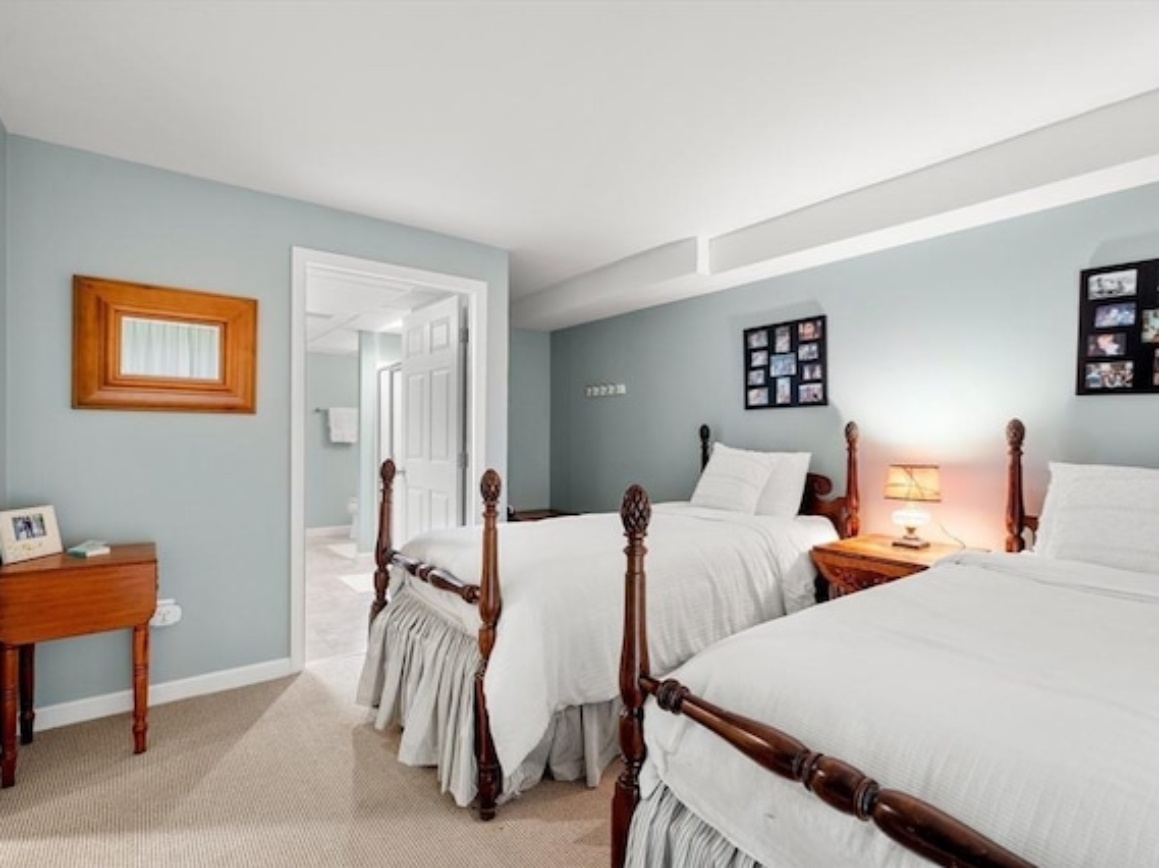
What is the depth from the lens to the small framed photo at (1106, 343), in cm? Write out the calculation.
Edges: (1086, 345), (1126, 344)
Physical size across the view ≈ 17.0 cm
Size in pixels = √((1126 − 1086)² + (345 − 344)²) = 40 px
Focal length ≈ 630 px
Depth = focal length × physical size ÷ size in pixels = 630 × 17.0 ÷ 40 = 267.8 cm
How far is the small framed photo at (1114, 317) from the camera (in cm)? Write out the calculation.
Edges: (1094, 317), (1135, 313)
Physical size across the view ≈ 17.8 cm
Size in pixels = √((1135 − 1094)² + (317 − 313)²) = 41 px
Depth = focal length × physical size ÷ size in pixels = 630 × 17.8 ÷ 41 = 273.5 cm
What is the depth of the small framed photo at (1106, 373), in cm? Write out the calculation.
Edges: (1084, 375), (1133, 375)
Physical size across the view ≈ 20.8 cm
Size in pixels = 1133 − 1084 = 49 px
Depth = focal length × physical size ÷ size in pixels = 630 × 20.8 ÷ 49 = 267.4 cm
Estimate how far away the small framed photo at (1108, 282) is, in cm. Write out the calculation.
Edges: (1086, 287), (1137, 281)
Physical size across the view ≈ 21.7 cm
Size in pixels = √((1137 − 1086)² + (287 − 281)²) = 51 px
Depth = focal length × physical size ÷ size in pixels = 630 × 21.7 ÷ 51 = 268.1 cm
